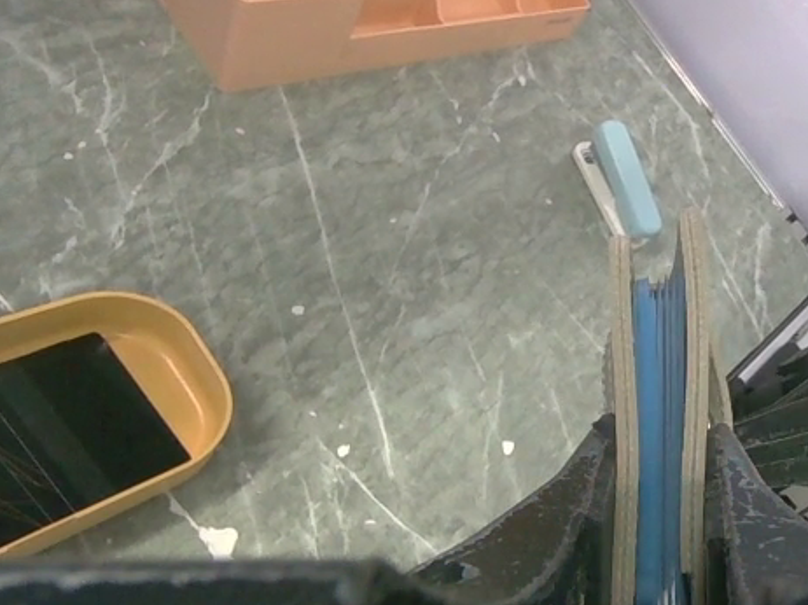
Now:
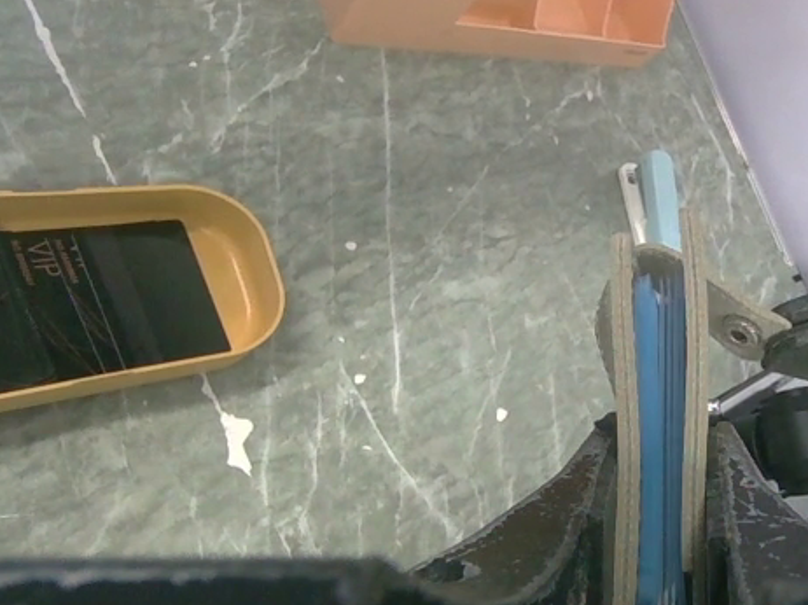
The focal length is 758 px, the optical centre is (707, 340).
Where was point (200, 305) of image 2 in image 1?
[142, 419]
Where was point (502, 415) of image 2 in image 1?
[509, 447]
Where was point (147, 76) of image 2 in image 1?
[18, 181]
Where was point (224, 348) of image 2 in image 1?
[183, 459]
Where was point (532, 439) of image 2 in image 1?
[547, 464]
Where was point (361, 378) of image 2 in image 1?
[345, 450]
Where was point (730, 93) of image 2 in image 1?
[674, 40]
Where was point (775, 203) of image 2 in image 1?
[750, 145]
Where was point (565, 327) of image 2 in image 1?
[555, 336]
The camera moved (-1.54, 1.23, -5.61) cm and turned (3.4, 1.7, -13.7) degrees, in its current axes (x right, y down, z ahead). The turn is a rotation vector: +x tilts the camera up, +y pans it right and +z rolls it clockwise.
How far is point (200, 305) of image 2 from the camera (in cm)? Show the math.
Match in image 1: (142, 419)
Lens distortion: too large to triangulate
Depth by eye: about 44.1 cm
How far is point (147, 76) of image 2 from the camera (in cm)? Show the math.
Match in image 1: (18, 181)
Lens distortion: too large to triangulate
Depth by eye: about 46.1 cm
